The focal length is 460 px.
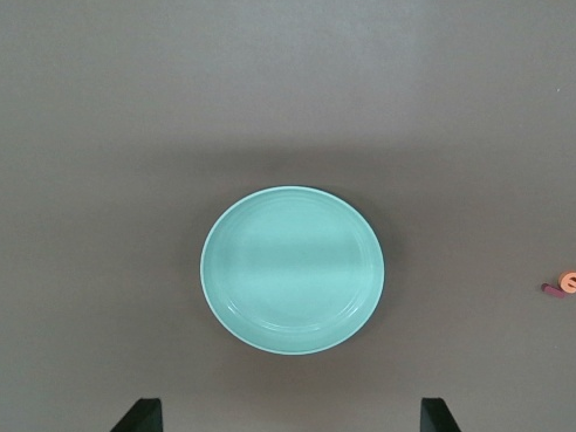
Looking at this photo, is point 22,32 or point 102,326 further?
point 102,326

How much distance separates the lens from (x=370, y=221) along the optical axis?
1.620ft

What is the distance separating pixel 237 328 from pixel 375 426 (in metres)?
0.233

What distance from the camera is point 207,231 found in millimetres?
504

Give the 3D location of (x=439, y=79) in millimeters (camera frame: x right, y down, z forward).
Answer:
(152, -137, 449)

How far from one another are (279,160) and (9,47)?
27.8 cm

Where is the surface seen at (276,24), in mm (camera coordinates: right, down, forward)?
(-10, -183, 443)

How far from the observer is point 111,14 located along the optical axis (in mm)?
449

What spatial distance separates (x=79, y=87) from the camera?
46.8 cm

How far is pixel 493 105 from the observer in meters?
0.454

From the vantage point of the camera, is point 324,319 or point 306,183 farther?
point 324,319

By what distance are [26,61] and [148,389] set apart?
388 mm

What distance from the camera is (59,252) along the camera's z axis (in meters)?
0.519

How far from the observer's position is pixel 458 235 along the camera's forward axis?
1.619ft

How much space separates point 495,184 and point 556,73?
124mm

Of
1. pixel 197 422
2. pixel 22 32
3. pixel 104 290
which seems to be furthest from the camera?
pixel 197 422

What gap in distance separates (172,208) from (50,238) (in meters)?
0.141

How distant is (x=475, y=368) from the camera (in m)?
0.540

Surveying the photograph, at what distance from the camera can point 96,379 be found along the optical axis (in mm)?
565

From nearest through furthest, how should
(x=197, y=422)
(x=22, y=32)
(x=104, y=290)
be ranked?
(x=22, y=32) → (x=104, y=290) → (x=197, y=422)

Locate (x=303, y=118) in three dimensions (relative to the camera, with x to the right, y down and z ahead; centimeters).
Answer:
(1.7, -9.8, 46.7)

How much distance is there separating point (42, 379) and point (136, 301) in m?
0.168

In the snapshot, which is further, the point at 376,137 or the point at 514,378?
the point at 514,378
